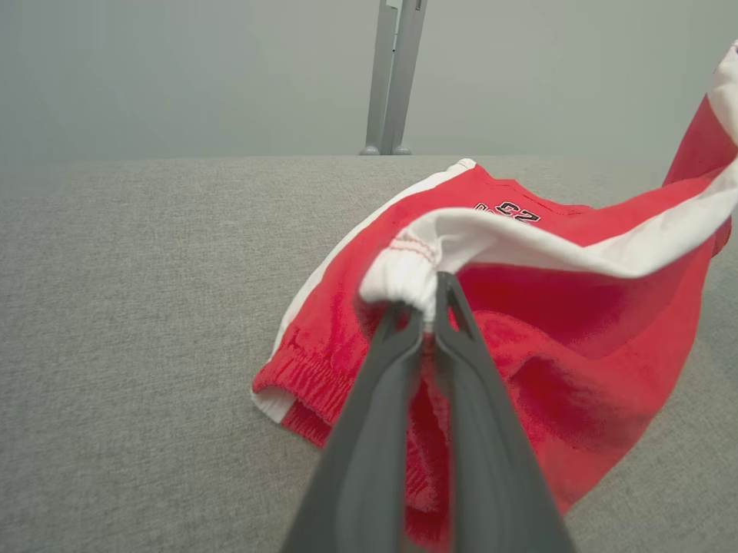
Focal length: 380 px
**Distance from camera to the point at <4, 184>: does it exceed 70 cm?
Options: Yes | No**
No

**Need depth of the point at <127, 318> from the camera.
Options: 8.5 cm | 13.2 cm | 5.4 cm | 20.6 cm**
20.6 cm

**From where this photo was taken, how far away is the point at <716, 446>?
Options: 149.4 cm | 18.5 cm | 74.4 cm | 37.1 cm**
18.5 cm

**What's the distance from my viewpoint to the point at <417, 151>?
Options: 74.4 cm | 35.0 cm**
74.4 cm

